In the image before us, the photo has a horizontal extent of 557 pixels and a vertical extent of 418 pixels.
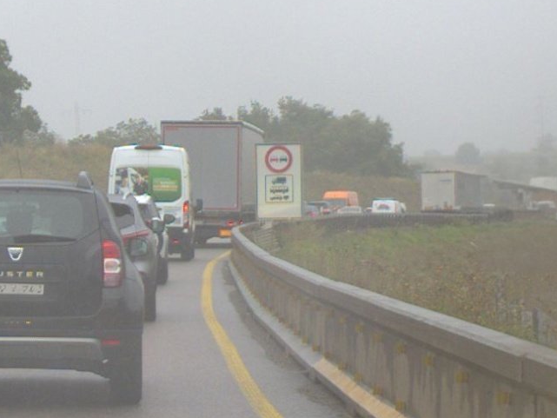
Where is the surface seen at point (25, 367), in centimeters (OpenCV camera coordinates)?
(-174, 108, 2039)

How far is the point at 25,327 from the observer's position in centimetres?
2032

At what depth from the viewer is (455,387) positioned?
1440 cm

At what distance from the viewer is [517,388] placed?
1439 centimetres

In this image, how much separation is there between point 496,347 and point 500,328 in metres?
0.09

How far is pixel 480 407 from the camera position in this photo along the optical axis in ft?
47.0

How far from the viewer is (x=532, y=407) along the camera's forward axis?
12655mm

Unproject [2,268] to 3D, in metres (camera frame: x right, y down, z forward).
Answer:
(-1.88, 0.41, 20.29)

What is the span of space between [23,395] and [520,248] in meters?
6.74

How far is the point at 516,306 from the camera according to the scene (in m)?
14.3

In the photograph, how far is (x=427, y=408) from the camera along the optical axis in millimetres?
17068

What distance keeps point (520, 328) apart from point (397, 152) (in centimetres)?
102

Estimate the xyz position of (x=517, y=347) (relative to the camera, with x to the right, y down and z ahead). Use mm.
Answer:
(1137, 655, 14342)

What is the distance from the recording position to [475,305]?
14.4 m

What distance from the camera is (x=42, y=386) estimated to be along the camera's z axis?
20357 mm
